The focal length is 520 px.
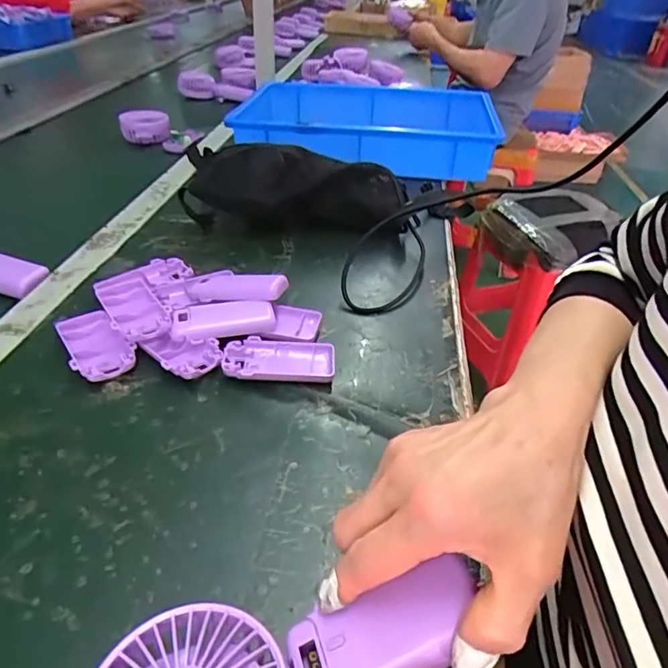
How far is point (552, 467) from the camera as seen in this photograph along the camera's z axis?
21.5cm

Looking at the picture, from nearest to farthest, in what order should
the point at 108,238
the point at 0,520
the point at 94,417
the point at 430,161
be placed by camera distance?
the point at 0,520 < the point at 94,417 < the point at 108,238 < the point at 430,161

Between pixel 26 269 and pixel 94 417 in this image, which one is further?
pixel 26 269

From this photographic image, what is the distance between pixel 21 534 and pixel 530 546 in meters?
0.296

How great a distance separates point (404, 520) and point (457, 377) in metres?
0.257

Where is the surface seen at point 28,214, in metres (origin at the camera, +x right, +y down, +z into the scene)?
(-0.742, -0.291, 1.253)

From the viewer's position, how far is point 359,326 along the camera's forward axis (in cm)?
50.9

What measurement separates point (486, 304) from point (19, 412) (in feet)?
4.806

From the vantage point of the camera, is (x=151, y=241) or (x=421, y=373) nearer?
(x=421, y=373)

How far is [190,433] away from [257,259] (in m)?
0.278

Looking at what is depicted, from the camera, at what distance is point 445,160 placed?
0.810 meters

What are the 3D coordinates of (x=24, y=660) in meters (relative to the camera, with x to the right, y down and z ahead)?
(-0.157, 0.166, 0.262)

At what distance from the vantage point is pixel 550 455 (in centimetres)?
21.7

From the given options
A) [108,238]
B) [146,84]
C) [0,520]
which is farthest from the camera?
[146,84]

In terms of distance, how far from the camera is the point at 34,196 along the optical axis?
4.029 feet

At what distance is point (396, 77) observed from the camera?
1488mm

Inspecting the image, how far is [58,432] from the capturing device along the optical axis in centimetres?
38.5

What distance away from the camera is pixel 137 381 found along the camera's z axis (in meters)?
0.433

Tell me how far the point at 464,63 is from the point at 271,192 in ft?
4.321

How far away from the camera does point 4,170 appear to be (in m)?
1.137

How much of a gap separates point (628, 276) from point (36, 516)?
403mm

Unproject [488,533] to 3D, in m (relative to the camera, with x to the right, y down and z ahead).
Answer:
(0.061, 0.079, 0.204)
